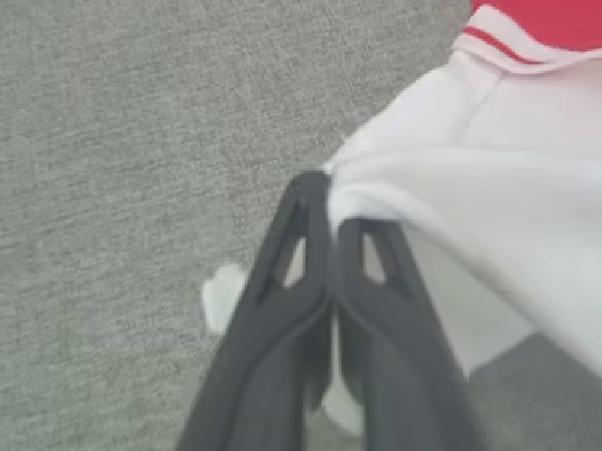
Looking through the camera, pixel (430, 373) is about 7.1 cm away.
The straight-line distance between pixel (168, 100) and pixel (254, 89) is 2.3 cm.
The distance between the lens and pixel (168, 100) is 19.0 cm.
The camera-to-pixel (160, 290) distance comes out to 17.1 cm.
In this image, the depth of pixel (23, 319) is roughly 17.3 cm.
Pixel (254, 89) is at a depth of 18.9 cm.
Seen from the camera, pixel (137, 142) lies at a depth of 18.7 cm.
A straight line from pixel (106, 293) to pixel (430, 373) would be 11.7 cm long.
